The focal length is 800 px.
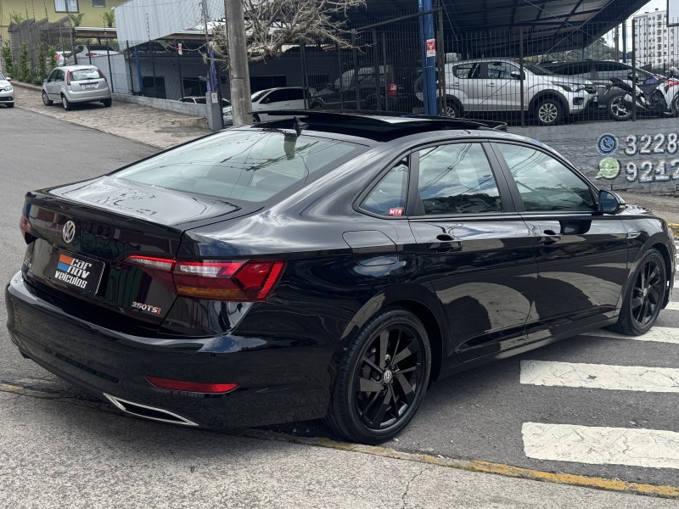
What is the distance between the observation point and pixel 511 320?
192 inches

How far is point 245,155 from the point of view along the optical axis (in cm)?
449

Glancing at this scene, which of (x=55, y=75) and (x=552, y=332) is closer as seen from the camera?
(x=552, y=332)

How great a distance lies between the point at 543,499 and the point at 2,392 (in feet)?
9.75

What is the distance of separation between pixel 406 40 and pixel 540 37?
6000mm

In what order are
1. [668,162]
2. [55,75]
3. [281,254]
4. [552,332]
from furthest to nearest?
[55,75], [668,162], [552,332], [281,254]

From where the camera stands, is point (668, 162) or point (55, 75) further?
point (55, 75)

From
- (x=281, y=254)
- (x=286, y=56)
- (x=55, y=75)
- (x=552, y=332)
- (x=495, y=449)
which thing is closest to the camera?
(x=281, y=254)

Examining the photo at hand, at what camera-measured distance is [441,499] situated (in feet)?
11.6

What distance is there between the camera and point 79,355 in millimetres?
3709

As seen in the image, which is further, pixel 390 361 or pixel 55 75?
pixel 55 75

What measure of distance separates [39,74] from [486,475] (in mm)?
37247

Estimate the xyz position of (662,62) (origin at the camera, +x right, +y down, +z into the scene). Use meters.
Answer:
(6.74, -4.01, 16.64)

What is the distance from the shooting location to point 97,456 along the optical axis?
12.3 feet

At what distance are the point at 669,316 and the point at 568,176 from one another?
2.48 metres

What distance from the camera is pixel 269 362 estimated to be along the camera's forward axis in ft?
11.7

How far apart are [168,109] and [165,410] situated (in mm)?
25763

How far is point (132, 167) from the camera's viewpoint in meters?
4.72

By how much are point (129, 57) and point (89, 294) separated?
1199 inches

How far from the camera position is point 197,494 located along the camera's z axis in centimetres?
344

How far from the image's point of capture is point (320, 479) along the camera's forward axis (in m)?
3.64

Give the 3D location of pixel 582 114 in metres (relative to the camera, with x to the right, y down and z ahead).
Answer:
(5.21, -3.01, 17.09)

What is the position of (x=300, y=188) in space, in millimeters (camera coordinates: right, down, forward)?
(-191, -325, 3941)
